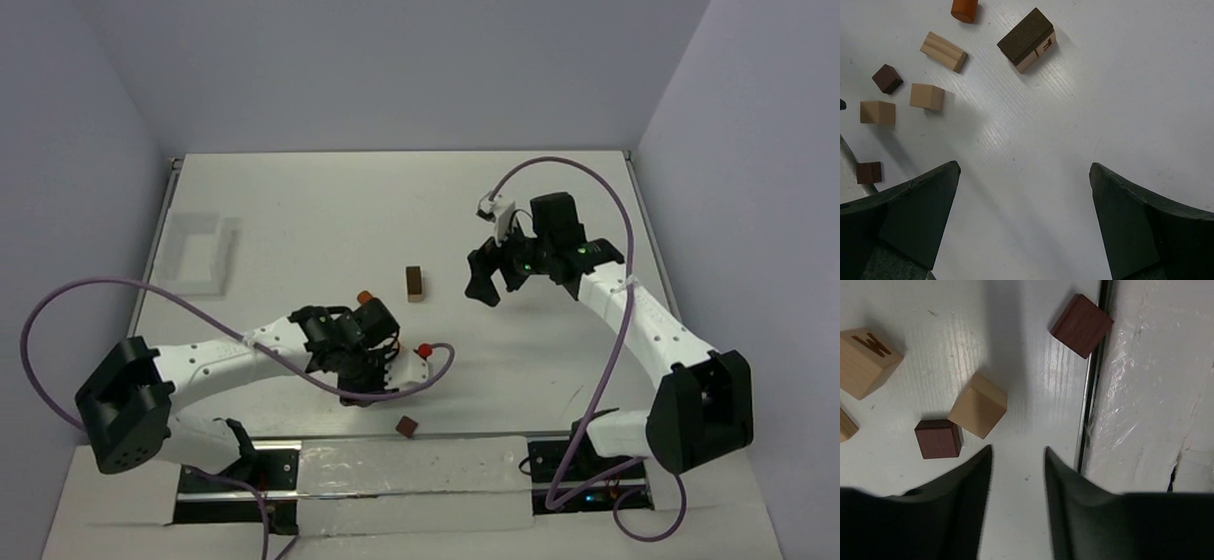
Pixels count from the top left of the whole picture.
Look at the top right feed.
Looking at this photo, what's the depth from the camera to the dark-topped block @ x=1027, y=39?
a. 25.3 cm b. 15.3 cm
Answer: a
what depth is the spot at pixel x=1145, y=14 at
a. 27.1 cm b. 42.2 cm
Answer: a
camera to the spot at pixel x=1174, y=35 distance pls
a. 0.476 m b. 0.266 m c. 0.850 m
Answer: b
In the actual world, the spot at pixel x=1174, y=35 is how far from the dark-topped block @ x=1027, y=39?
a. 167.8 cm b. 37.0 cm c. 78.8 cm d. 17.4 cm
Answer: d
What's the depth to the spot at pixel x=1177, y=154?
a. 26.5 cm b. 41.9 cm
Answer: a
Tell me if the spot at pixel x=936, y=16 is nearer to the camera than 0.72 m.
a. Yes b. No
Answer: a
